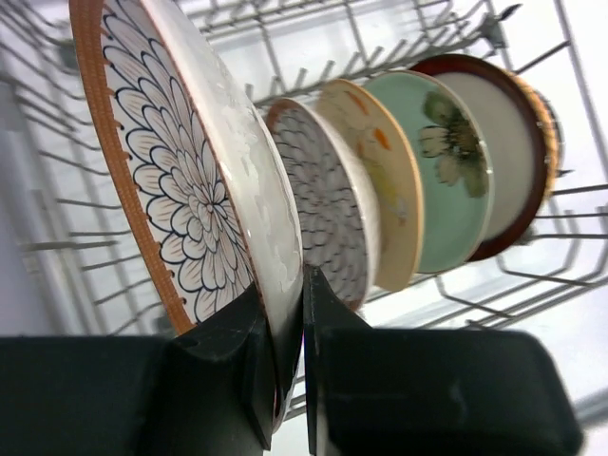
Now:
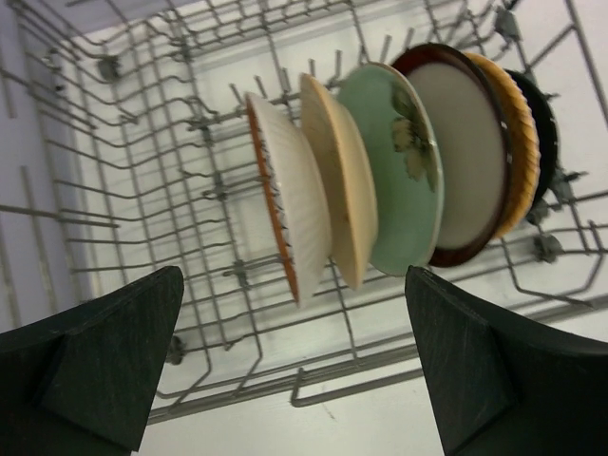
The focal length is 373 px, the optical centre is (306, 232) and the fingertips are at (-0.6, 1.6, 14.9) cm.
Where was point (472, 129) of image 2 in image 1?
[500, 135]
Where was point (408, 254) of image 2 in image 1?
[440, 254]
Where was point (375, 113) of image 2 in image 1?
[403, 119]
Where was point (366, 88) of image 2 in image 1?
[393, 95]
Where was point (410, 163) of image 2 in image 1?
[443, 169]
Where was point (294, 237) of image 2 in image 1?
[370, 239]
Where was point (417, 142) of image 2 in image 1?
[454, 151]
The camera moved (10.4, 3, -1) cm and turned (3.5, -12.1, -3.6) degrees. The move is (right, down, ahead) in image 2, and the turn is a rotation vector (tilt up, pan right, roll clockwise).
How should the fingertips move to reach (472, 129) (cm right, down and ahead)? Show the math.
Match in image 1: (500, 135)
Lens distortion: small
Corrected for the turn = (500, 135) rotated by (-3.5, 12.1, 3.6) degrees = (617, 163)
Shift in x = 617 - 472 = 145 px
Pixels from centre = 617 - 306 = 311 px
Depth = (focal length × move right - pixels from centre × move ahead) / shift = (373 × 10.4 - 311 × (-1)) / 145 = (3879.2 - (-311)) / 145 = 4190.2 / 145 = 28.9 cm
Right of the camera ≈ 13.0 cm
Down from the camera ≈ -8.1 cm
Offset = (right, down, depth) - fingertips = (13.0, -8.1, 28.9) - (-0.6, 1.6, 14.9) = (13.6, -9.7, 14.0) cm
Between the fingers? no
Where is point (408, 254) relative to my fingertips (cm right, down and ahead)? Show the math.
Match in image 1: (440, 254)
Lens distortion: small
Corrected for the turn = (440, 254) rotated by (-3.5, 12.1, 3.6) degrees = (536, 293)
Shift in x = 536 - 408 = 128 px
Pixels from centre = 536 - 306 = 230 px
Depth = (focal length × move right - pixels from centre × move ahead) / shift = (373 × 10.4 - 230 × (-1)) / 128 = (3879.2 - (-230)) / 128 = 4109.2 / 128 = 32.1 cm
Right of the camera = (x - centre x) × depth / focal length = (408 - 306) × 32.1 / 373 = 8.8 cm
Down from the camera = (y - centre y) × depth / focal length = (254 - 232) × 32.1 / 373 = 1.9 cm
Offset = (right, down, depth) - fingertips = (8.8, 1.9, 32.1) - (-0.6, 1.6, 14.9) = (9.4, 0.3, 17.2) cm
Between the fingers? no
